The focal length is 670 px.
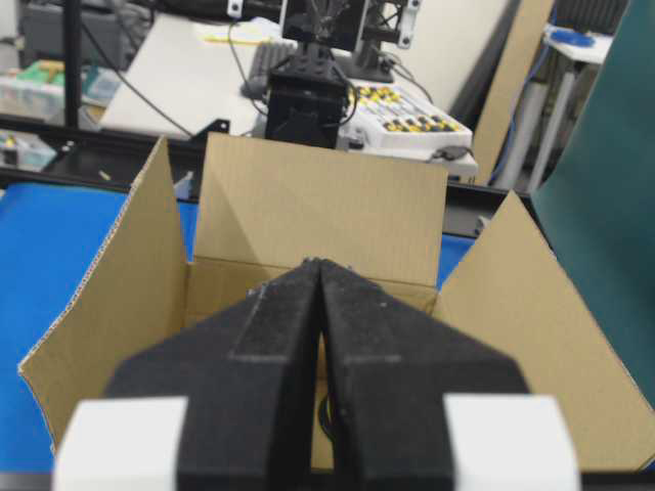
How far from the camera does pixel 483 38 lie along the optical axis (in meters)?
3.034

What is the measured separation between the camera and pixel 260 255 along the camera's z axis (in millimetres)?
498

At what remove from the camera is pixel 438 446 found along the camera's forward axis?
0.255 feet

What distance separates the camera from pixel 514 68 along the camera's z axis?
9.897ft

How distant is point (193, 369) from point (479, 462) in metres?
0.041

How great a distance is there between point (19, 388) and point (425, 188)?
0.331m

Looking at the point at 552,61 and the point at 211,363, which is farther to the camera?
the point at 552,61

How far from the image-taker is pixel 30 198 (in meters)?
0.706

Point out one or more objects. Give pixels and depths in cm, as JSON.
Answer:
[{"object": "box", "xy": [316, 204], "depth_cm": 48.2}]

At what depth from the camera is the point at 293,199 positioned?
48.2 centimetres

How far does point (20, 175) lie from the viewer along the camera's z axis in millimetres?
744

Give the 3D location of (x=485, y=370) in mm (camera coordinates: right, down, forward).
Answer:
(22, 16, 92)

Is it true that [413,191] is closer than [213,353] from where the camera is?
No

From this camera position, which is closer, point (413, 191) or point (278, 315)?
point (278, 315)

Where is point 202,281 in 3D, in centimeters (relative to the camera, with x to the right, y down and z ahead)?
(-9.3, 2.0, 51.1)

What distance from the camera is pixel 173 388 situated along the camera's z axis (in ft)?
0.289

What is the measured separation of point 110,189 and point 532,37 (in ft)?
8.649

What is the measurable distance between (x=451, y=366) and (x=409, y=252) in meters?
0.403
